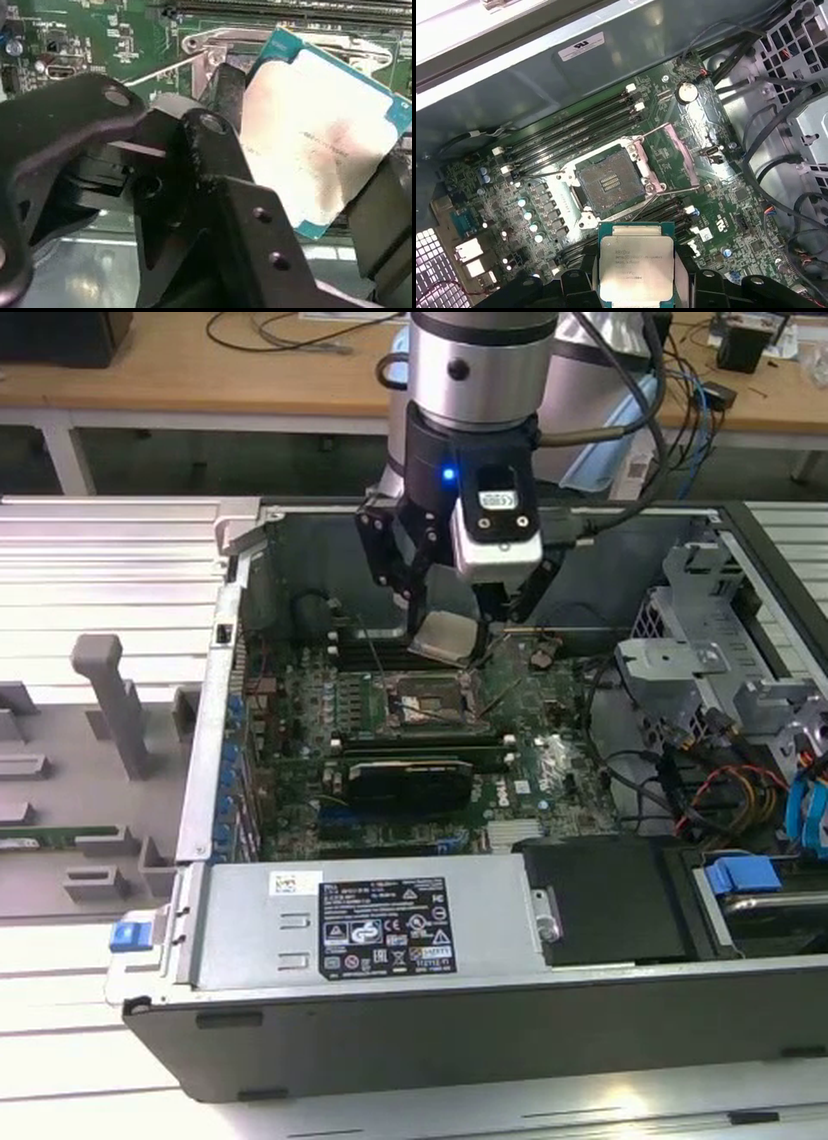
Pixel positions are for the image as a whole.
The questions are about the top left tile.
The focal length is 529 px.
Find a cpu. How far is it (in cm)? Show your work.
Location: (319, 144)
Opposite edges: (248, 85), (368, 177)
Apparent size = √((368 − 248)² + (177 − 85)²) = 151 px
Actual size ≈ 4.3 cm
Distance from the camera = focal length × actual size ÷ apparent size = 529 × 4.3 ÷ 151 = 15.1 cm
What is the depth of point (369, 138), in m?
0.142
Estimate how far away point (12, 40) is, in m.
0.258
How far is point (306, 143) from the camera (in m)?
0.143
